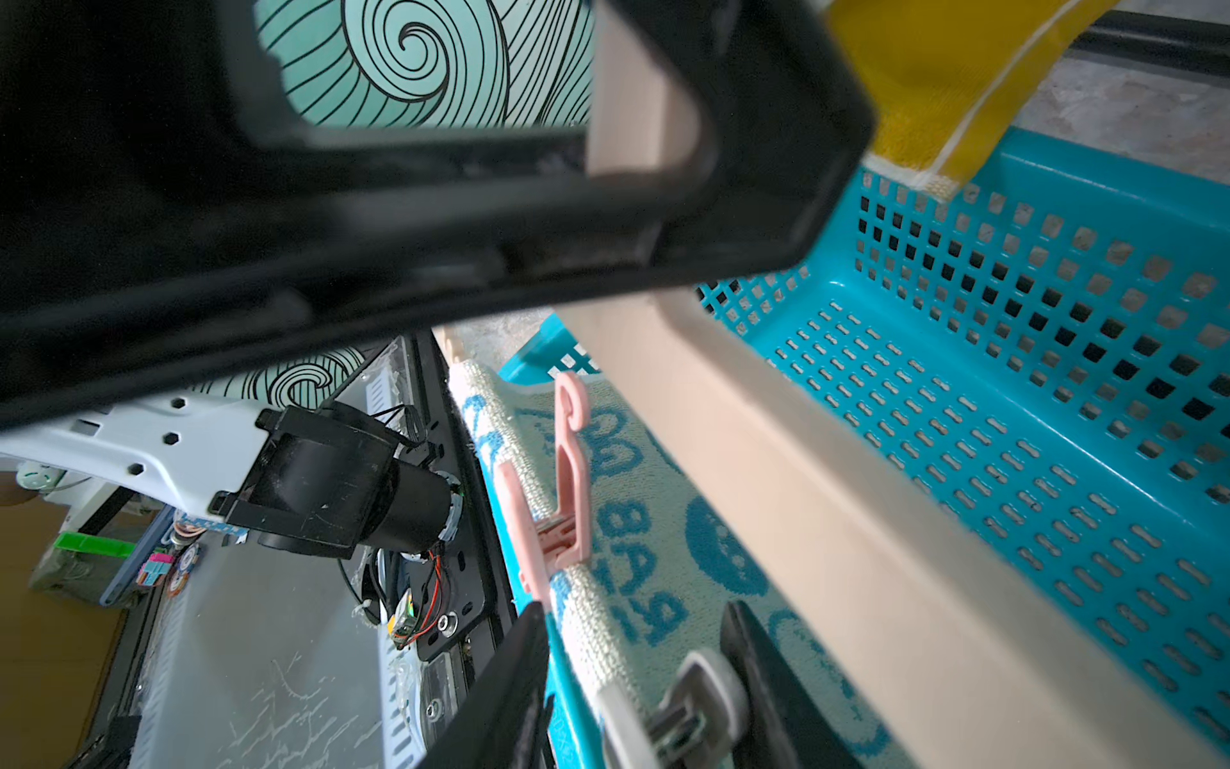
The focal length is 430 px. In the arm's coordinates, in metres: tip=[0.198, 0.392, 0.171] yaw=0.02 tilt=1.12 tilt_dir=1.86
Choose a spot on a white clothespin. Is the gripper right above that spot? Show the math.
White clothespin: pixel (692, 707)
Spot straight below the gripper: (784, 663)
Gap right in the picture: about 0.018 m (measured parallel to the ground, though from here the point appears left of the landing spot)
Gap up in the picture: about -0.012 m
Picture right, in the arm's axes = (cos(yaw), sin(yaw)) = (cos(0.02), sin(0.02)) = (1.000, 0.020)
Picture up, in the arm's axes = (-sin(yaw), cos(yaw)) = (-0.020, 1.000)
Move = gap right * picture right + gap up * picture up = 0.018 * (1.000, 0.020) + (-0.012) * (-0.020, 1.000) = (0.018, -0.012) m
New position = tip + move = (0.198, 0.392) + (0.018, -0.012) = (0.216, 0.380) m
Distance to move = sqrt(0.018^2 + (-0.012)^2) = 0.022 m
Lined up (within 0.02 m)? 0.022 >= 0.02, so no
